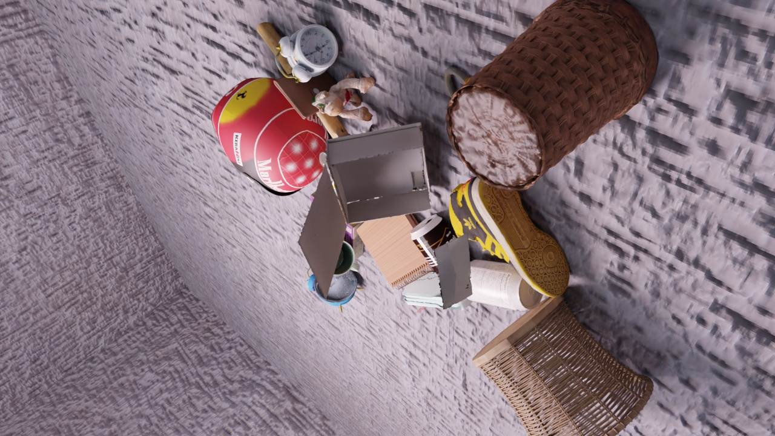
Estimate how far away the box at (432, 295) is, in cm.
117.2
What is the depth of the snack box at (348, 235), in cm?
136.5
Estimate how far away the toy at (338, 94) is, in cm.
97.4
